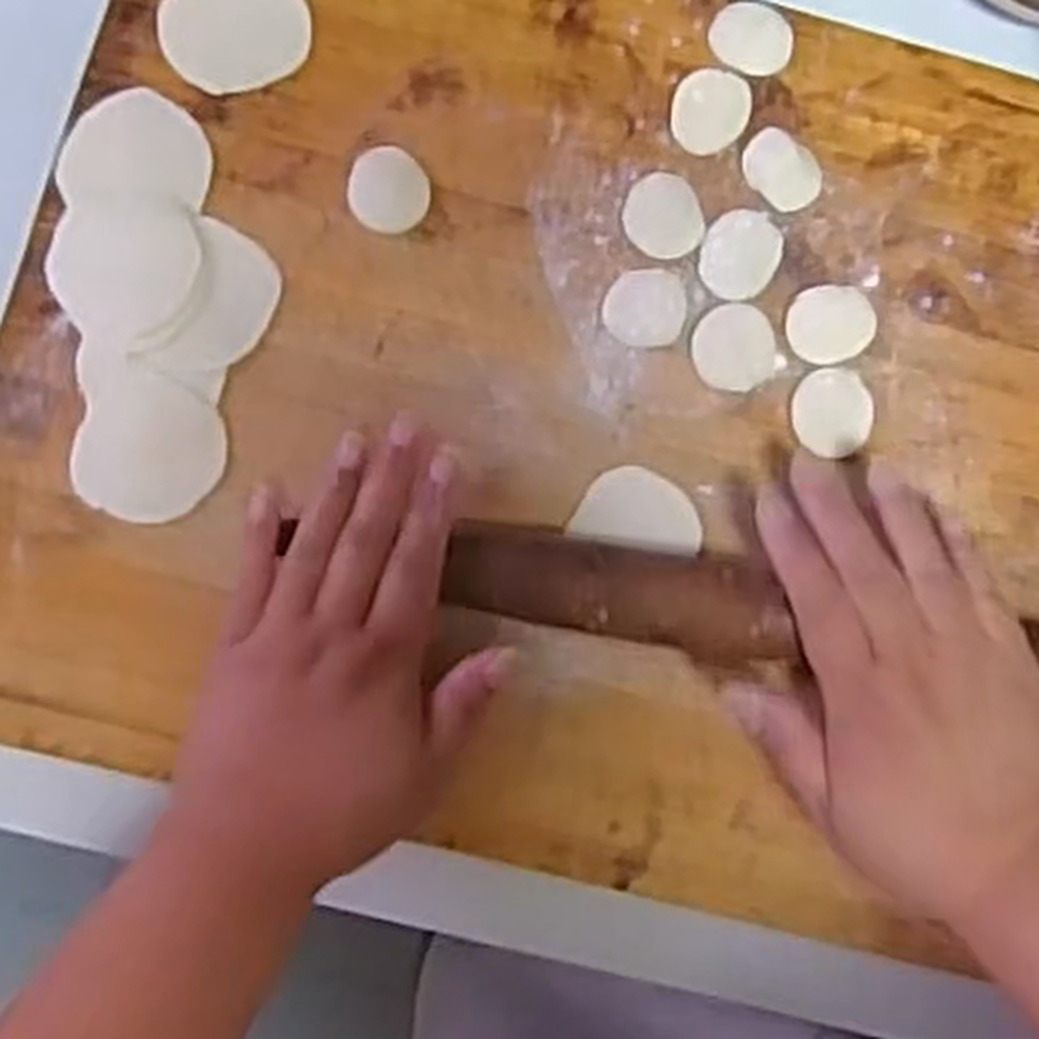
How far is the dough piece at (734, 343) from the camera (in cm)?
52.6
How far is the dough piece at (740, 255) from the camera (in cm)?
52.6
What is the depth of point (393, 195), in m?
0.517
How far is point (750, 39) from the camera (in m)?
0.535
